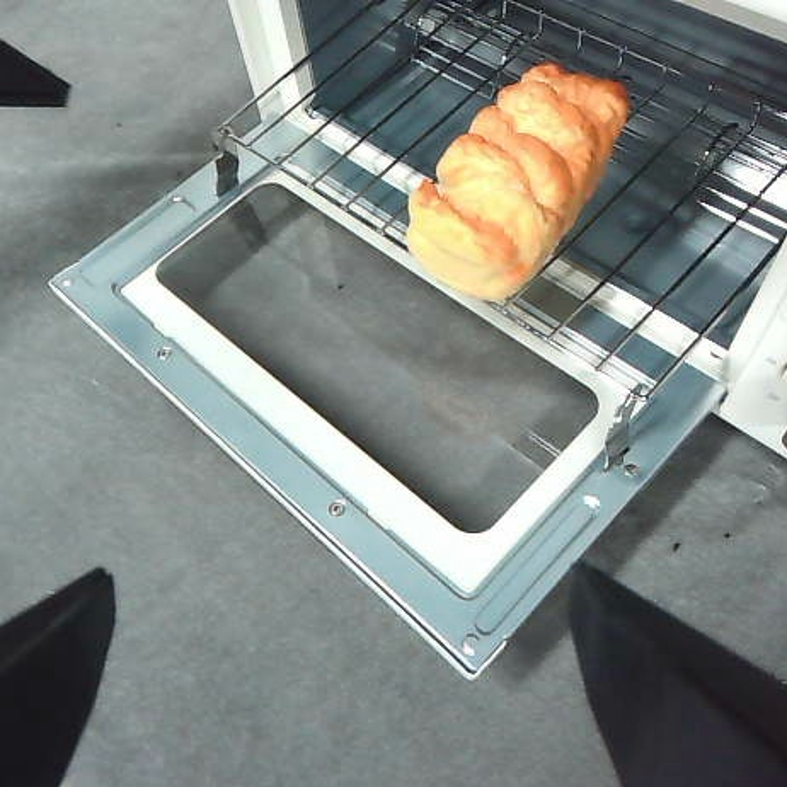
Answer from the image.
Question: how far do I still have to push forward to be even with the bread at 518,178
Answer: 0.20 meters.

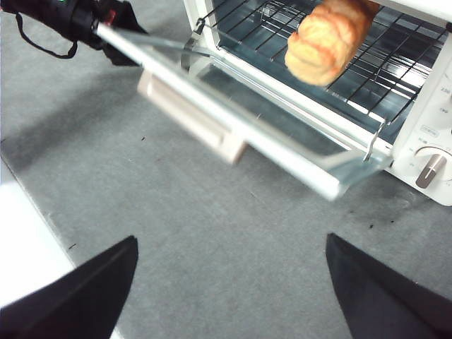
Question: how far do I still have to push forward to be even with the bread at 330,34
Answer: 0.22 meters.

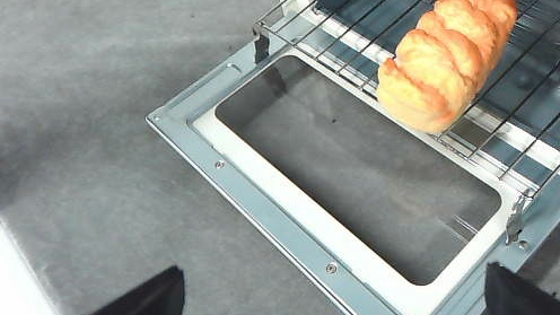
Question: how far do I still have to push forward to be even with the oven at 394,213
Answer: 0.24 meters.

